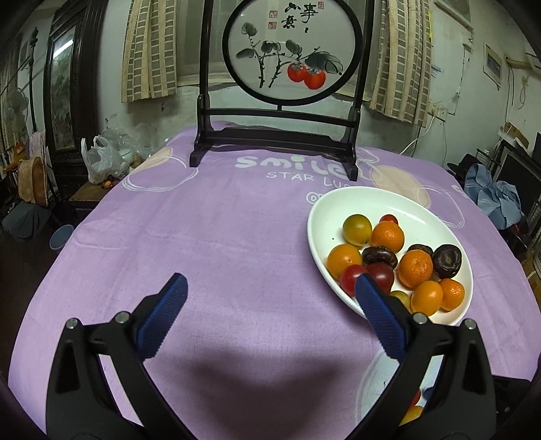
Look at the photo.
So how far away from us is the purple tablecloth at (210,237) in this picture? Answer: 9.5 inches.
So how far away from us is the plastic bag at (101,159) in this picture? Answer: 28.1 inches.
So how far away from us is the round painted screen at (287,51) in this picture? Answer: 12.5 inches.
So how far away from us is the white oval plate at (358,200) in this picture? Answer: 12.0 inches.
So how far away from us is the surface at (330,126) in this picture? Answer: 38.7 inches.
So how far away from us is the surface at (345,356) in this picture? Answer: 5.6 inches.
